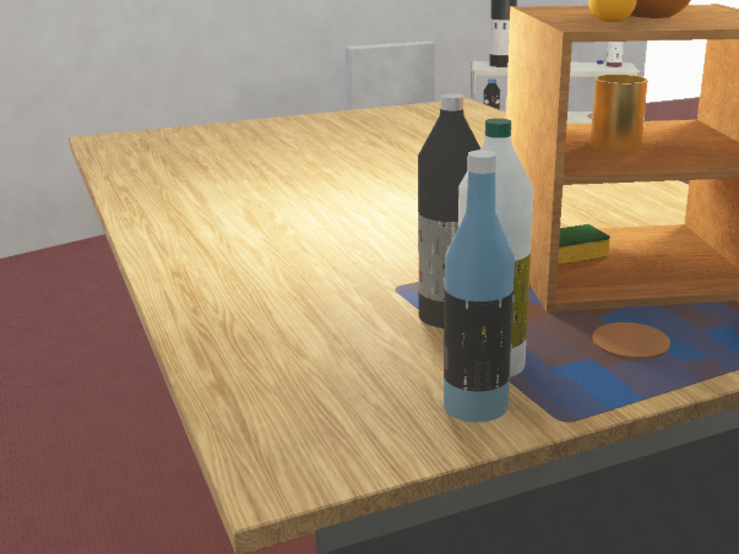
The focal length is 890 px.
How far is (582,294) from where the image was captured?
4.205 feet

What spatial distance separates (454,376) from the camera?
3.251 ft

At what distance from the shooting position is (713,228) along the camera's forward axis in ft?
4.708

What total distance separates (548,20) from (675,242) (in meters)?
0.471

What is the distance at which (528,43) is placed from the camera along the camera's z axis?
1.282 meters

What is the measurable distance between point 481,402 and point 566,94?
42.7cm

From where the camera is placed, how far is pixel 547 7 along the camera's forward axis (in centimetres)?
136.6

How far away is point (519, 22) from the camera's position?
1.334 metres

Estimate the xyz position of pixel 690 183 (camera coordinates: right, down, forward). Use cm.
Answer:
(55.9, -16.3, 151.7)

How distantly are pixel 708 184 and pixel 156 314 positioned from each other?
905 mm

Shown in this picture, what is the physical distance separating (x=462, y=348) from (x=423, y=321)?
0.272 meters

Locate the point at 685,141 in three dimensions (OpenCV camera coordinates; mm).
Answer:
(487, -209, 1343)

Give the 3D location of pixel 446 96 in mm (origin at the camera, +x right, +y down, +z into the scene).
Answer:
(99, -232, 1138)

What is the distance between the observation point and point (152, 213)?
1.706 m

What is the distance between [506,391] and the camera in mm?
1006

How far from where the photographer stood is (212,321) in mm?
1262
